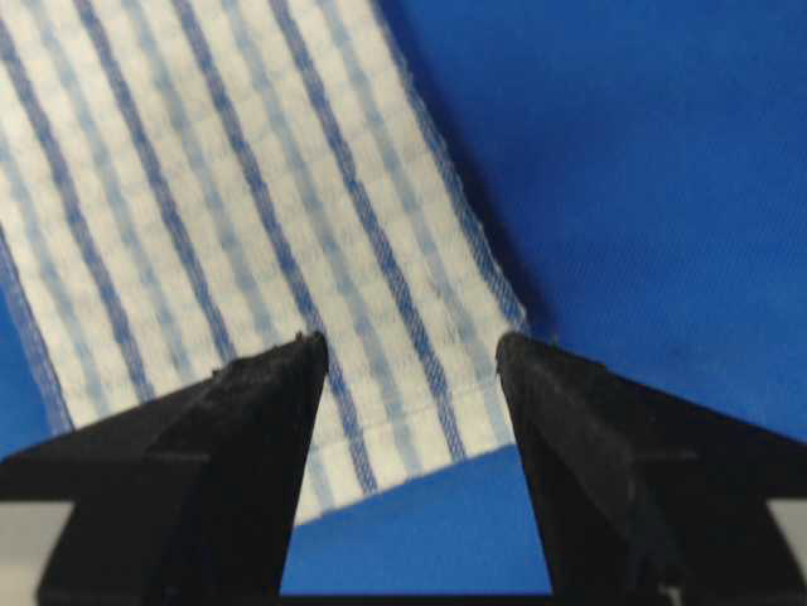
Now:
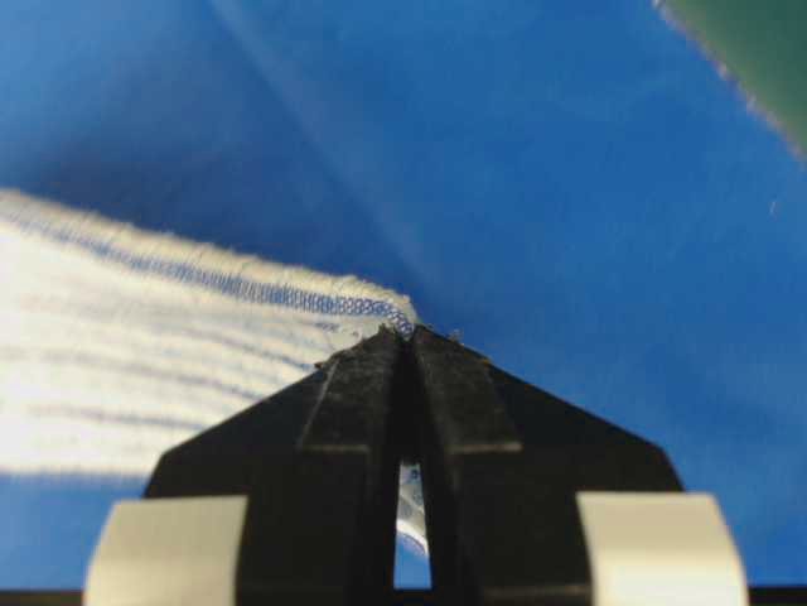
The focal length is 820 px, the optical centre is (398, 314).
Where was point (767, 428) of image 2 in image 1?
out of view
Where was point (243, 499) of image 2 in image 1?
on the gripper
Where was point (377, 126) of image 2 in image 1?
out of view
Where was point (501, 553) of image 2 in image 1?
on the gripper
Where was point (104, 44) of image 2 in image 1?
out of view
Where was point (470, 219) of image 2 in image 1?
out of view
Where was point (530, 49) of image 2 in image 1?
out of view
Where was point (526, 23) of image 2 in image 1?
out of view
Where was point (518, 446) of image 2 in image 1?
on the gripper
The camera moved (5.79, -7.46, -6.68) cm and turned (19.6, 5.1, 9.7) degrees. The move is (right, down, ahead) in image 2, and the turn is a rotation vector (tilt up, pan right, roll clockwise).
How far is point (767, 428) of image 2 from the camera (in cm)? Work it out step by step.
Match in image 1: out of view, so can't triangulate
Estimated depth ≈ 32.4 cm
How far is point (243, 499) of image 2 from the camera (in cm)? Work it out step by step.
Match in image 1: it moves with the camera, so can't triangulate
Estimated depth ≈ 7.9 cm
